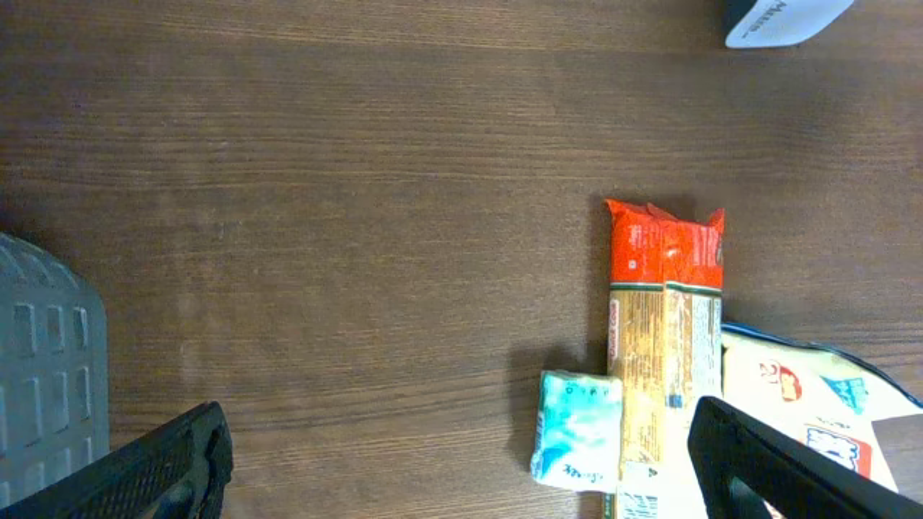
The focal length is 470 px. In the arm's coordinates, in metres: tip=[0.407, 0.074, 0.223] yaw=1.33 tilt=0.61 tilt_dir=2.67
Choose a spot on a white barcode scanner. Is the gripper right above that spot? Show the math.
White barcode scanner: pixel (767, 22)
Going straight down, the gripper lands at: (407, 352)
Gap right in the image ≈ 0.276 m
Gap up in the image ≈ 0.261 m
Image right, in the arm's axes = (cos(yaw), sin(yaw)) = (cos(1.33), sin(1.33)) = (0.238, 0.971)
Image up, in the arm's axes = (-sin(yaw), cos(yaw)) = (-0.971, 0.238)
Move = gap right * image right + gap up * image up = 0.276 * (0.238, 0.971) + 0.261 * (-0.971, 0.238) = (-0.188, 0.330) m
Goal = tip + move = (0.407, 0.074) + (-0.188, 0.330) = (0.219, 0.404) m
Distance to move = sqrt((-0.188)^2 + 0.330^2) = 0.380 m
Lined up (within 0.02 m)? 0.380 >= 0.02, so no
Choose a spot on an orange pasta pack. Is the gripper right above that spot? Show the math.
Orange pasta pack: pixel (668, 271)
Going straight down, the gripper lands at: (407, 352)
Gap right in the image ≈ 0.179 m
Gap up in the image ≈ 0.058 m
Image right, in the arm's axes = (cos(yaw), sin(yaw)) = (cos(1.33), sin(1.33)) = (0.238, 0.971)
Image up, in the arm's axes = (-sin(yaw), cos(yaw)) = (-0.971, 0.238)
Move = gap right * image right + gap up * image up = 0.179 * (0.238, 0.971) + 0.058 * (-0.971, 0.238) = (-0.014, 0.188) m
Goal = tip + move = (0.407, 0.074) + (-0.014, 0.188) = (0.393, 0.262) m
Distance to move = sqrt((-0.014)^2 + 0.188^2) = 0.189 m
Lined up (within 0.02 m)? 0.189 >= 0.02, so no
